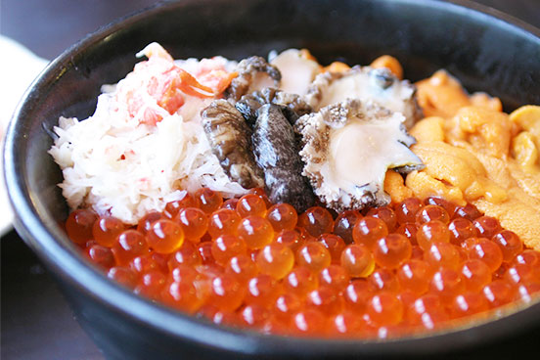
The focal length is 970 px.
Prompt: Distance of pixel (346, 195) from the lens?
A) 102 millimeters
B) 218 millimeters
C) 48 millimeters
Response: B)

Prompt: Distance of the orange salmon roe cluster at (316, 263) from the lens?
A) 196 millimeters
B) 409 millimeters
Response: A)

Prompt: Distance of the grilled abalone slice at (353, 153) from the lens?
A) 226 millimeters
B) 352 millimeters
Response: A)

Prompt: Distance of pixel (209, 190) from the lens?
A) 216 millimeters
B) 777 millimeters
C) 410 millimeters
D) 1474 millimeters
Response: A)

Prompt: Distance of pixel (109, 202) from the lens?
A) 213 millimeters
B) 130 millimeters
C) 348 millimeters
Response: A)

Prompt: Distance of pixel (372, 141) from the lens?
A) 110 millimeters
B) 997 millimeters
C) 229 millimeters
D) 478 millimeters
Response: C)

